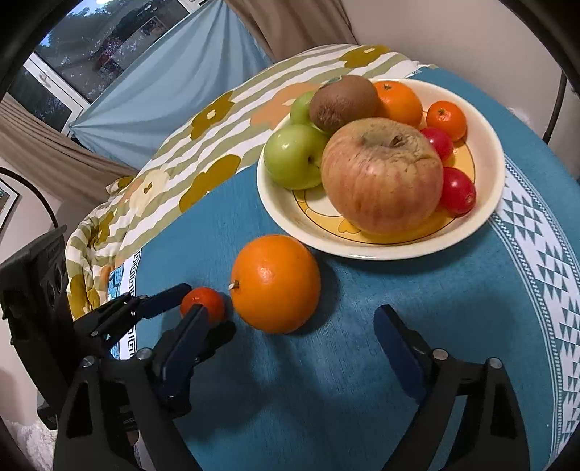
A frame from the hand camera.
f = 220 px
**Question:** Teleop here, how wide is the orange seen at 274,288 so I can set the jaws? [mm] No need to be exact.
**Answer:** 52 mm

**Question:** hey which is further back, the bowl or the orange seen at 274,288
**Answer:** The bowl

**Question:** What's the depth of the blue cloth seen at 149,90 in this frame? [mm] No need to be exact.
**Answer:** 900 mm

